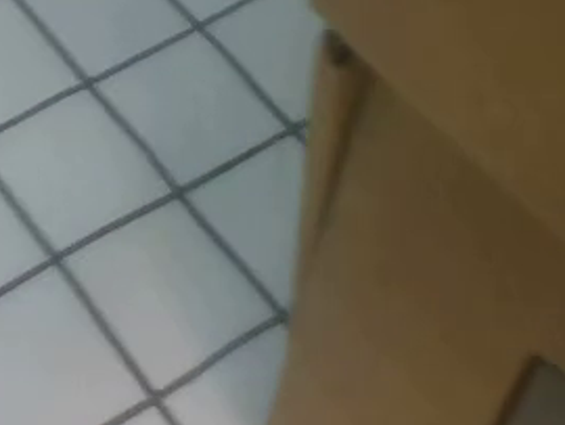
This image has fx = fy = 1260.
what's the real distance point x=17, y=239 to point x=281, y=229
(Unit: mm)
75 mm.

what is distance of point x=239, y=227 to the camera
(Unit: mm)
364 mm.

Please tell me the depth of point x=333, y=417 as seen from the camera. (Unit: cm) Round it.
27 cm.

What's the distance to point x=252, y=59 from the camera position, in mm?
399 mm.

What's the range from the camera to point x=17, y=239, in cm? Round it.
36 cm.

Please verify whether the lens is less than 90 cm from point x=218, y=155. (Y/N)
Y.

